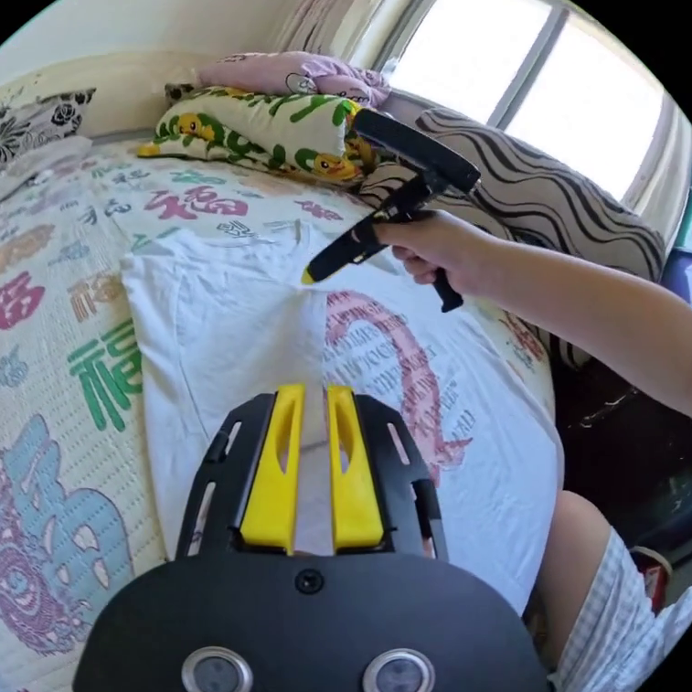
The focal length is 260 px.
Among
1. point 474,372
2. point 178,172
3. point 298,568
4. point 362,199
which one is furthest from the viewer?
point 362,199

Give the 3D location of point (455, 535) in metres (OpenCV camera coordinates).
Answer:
(0.108, 0.170, 0.186)

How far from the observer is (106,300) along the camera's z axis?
200 millimetres

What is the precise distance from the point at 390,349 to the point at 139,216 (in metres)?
0.467

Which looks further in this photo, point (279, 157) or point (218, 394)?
point (279, 157)

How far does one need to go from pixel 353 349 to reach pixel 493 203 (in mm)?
798

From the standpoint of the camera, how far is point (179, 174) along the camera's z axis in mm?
518

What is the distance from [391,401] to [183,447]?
0.202 m

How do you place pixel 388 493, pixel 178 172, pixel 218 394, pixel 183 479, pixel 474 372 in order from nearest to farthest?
pixel 388 493 < pixel 183 479 < pixel 218 394 < pixel 474 372 < pixel 178 172

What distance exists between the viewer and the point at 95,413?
0.438 ft

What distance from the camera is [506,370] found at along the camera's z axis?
0.425 metres

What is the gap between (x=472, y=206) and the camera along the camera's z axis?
0.749 m

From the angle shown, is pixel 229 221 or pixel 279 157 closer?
pixel 229 221

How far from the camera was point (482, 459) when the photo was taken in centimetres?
26.3

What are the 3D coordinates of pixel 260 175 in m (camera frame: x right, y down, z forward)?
(-0.257, -0.561, 0.711)

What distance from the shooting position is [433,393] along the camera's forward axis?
0.302 m

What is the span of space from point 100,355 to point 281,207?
19.37 inches

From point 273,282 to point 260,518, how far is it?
298mm

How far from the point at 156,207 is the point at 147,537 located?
510 millimetres

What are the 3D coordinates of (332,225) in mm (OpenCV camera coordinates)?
(-26, -279, 563)

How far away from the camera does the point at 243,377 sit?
8.34 inches

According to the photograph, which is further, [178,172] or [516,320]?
[516,320]

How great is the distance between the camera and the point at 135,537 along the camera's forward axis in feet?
0.319
